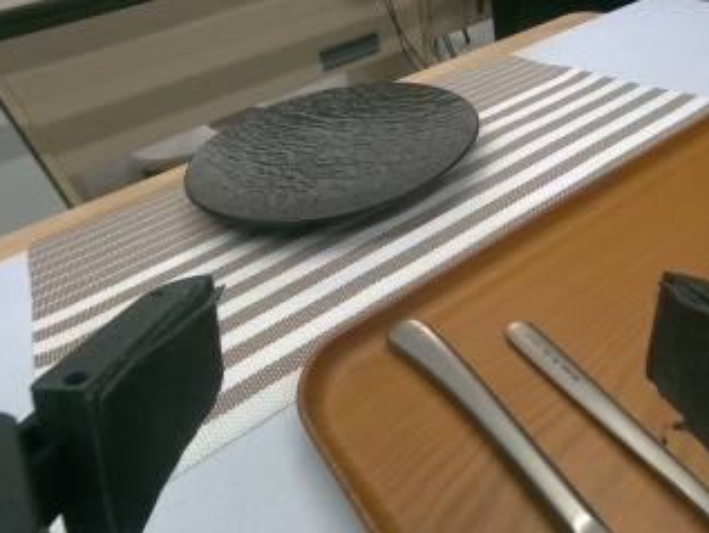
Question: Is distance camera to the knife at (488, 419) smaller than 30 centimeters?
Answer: yes

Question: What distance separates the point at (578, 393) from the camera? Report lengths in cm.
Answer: 16.8 centimeters

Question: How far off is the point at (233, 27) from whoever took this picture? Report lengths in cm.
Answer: 131.3 centimeters

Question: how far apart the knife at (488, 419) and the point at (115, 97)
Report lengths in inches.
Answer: 53.2 inches

